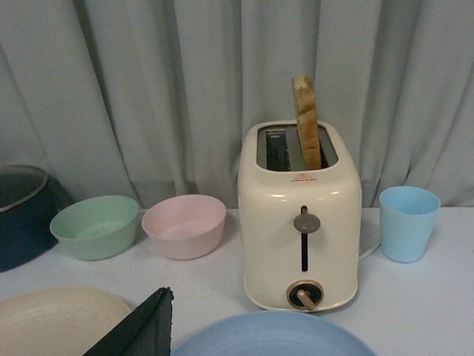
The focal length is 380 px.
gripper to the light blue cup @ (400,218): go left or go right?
For the light blue cup @ (400,218), it's right.

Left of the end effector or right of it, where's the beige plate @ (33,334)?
That's left.

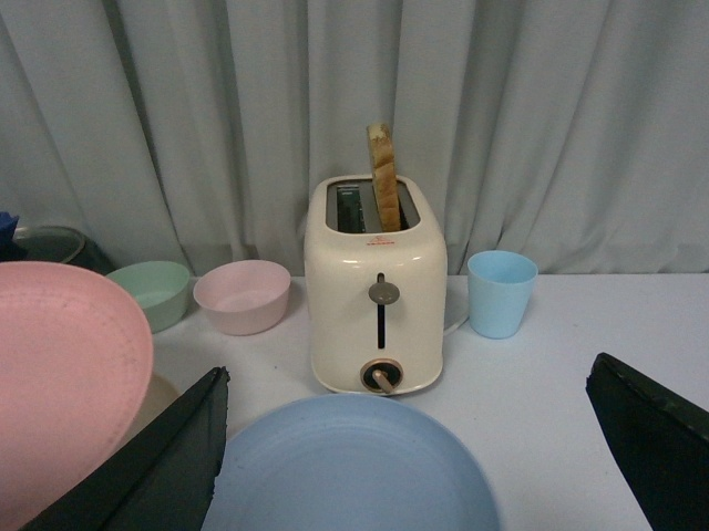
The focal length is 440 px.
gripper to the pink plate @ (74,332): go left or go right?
For the pink plate @ (74,332), it's left.

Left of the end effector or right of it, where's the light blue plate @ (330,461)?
That's left.

